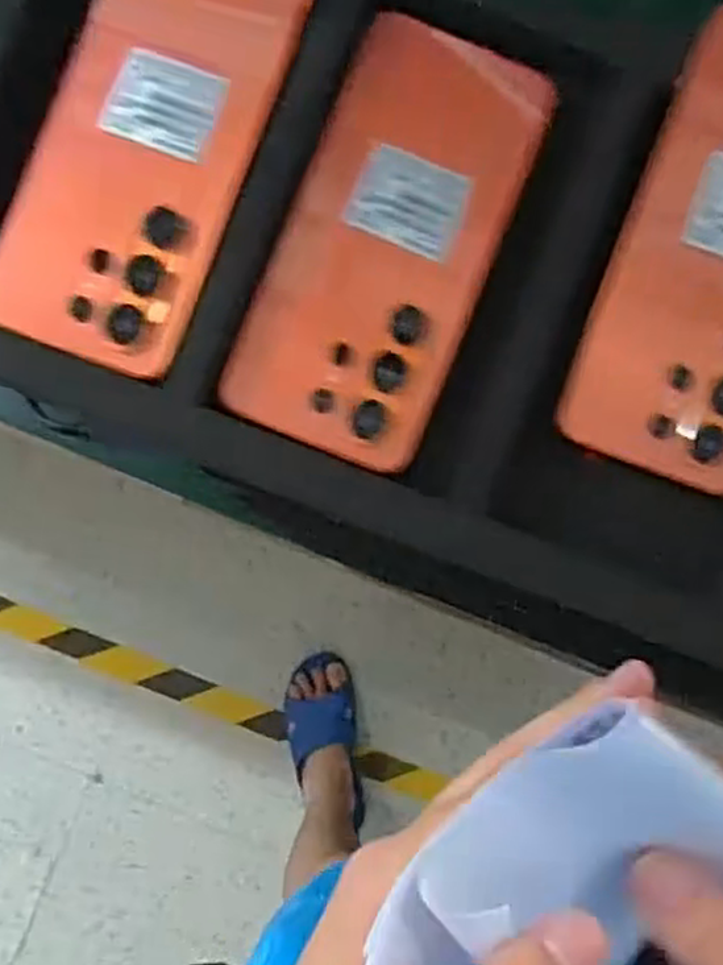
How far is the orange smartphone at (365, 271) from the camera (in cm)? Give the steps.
Opposite edges: (473, 44), (307, 446)
Actual size across the view ≈ 17.2 cm
Size in the image = √((473 - 307)² + (446 - 44)²) = 435 px
Focal length ≈ 920 px
Distance = focal length · actual size / size in the image = 920 · 17.2 / 435 = 36.4 cm
